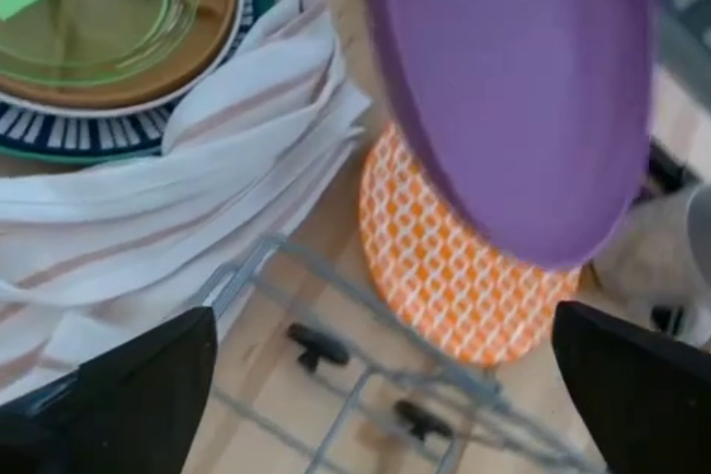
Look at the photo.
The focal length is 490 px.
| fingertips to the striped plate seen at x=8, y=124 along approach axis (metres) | 0.170 |
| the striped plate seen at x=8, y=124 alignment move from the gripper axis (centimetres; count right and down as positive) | (-18.6, -2.8) |
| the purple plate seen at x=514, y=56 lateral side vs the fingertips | right |
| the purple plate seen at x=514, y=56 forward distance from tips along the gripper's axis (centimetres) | 13.0 |
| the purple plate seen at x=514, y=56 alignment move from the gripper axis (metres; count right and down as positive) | (0.066, -0.060) |
